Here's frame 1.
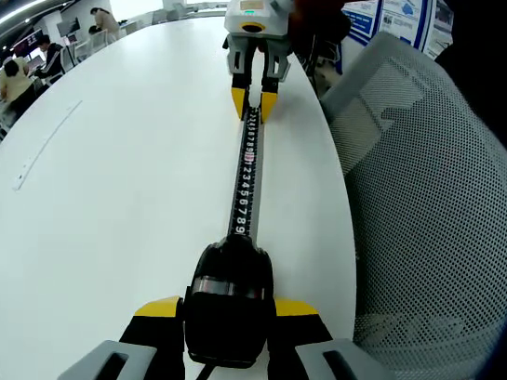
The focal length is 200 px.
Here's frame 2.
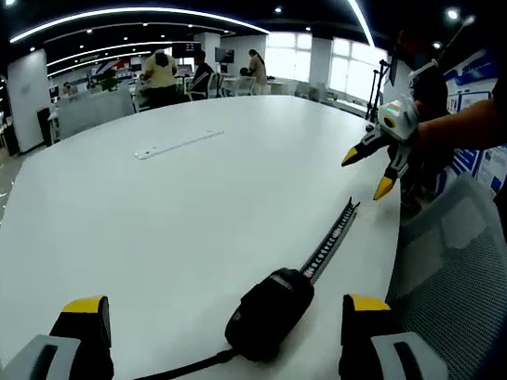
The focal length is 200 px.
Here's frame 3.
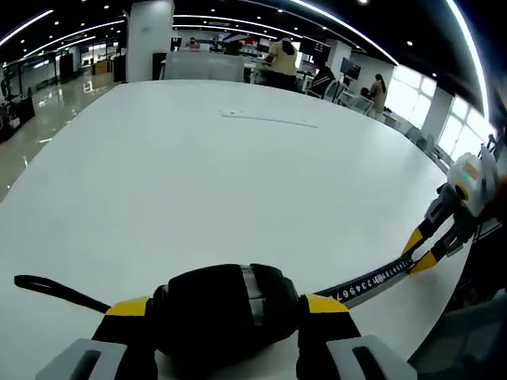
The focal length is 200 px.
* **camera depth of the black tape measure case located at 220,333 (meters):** 0.065
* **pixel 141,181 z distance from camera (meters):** 0.236
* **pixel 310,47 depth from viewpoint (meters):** 4.920
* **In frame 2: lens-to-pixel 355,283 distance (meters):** 0.226
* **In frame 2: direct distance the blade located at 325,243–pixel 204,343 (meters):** 0.213
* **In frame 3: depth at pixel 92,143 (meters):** 0.290
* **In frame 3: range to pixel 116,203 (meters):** 0.199
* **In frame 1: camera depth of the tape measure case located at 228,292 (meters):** 0.080
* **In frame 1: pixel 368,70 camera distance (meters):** 0.256
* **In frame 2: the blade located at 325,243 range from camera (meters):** 0.274
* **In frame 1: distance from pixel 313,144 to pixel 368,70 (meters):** 0.193
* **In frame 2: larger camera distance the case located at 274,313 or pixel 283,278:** pixel 283,278
